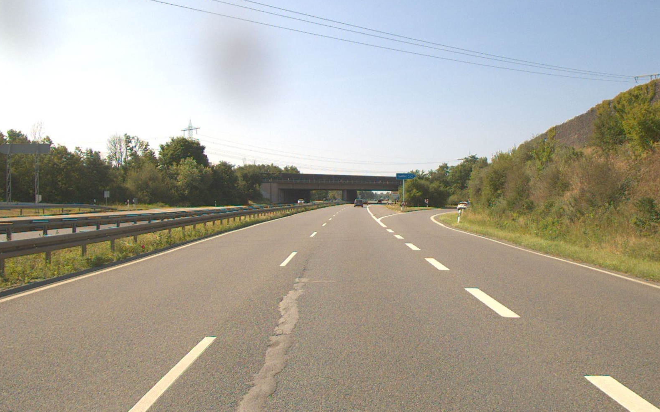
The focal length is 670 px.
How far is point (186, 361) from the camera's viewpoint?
6314mm

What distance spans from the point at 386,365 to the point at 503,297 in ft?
17.3

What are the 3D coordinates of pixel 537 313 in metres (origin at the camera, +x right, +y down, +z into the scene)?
(2.90, 1.44, 9.29)

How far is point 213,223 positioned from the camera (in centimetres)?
3286

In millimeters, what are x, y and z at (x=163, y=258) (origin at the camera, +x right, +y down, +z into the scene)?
(-4202, 1279, 17208)

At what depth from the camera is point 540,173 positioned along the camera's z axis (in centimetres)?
4421

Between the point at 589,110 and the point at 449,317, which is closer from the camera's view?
the point at 449,317

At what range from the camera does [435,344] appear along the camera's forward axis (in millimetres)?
7228

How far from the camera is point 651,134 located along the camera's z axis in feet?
93.2

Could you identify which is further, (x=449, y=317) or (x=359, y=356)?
(x=449, y=317)

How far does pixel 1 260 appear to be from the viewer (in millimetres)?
12615

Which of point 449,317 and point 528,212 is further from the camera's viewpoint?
point 528,212

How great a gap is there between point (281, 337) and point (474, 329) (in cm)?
237

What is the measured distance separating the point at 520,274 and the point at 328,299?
19.3 feet

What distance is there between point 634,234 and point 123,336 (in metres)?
20.2

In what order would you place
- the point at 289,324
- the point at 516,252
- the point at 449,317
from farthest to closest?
1. the point at 516,252
2. the point at 449,317
3. the point at 289,324

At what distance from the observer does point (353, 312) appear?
9164mm

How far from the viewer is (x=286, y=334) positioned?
772cm

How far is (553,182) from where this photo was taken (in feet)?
122

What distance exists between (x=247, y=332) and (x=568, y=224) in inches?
1019

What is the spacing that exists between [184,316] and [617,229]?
69.1 ft

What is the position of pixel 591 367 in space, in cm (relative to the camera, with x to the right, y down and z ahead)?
(245, 145, 622)

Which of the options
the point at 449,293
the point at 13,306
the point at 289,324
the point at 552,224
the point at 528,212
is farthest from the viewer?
the point at 528,212
